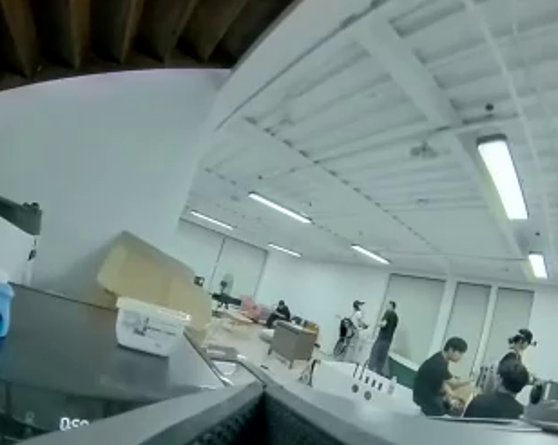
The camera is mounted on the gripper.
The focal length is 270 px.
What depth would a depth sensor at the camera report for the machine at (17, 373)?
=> ~0.24 m
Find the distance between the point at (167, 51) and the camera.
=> ~1.50 m
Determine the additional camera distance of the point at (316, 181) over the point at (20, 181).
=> ~2.36 m
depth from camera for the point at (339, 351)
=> ~4.84 m
